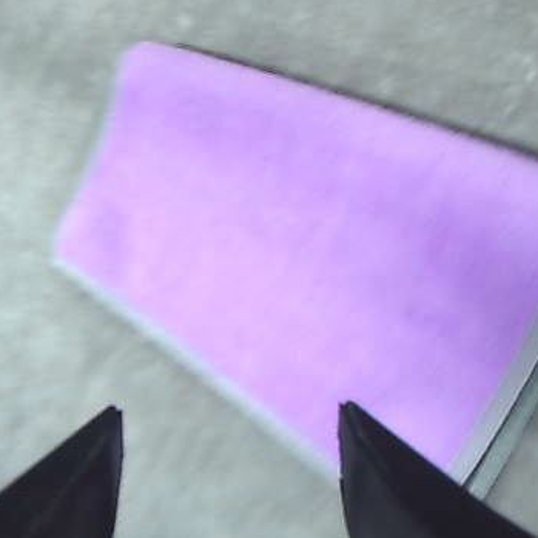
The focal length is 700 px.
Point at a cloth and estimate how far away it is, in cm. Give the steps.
Position in the image: (329, 248)
Opposite edges: (273, 424), (389, 110)
Size in pixels = sqrt((389 - 273)**2 + (424 - 110)**2) = 335 px
Actual size ~ 12.3 cm
Depth = focal length * actual size / size in pixels = 700 * 12.3 / 335 = 25.7 cm
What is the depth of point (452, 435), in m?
0.216
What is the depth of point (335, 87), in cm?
28.6
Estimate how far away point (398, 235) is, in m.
0.243
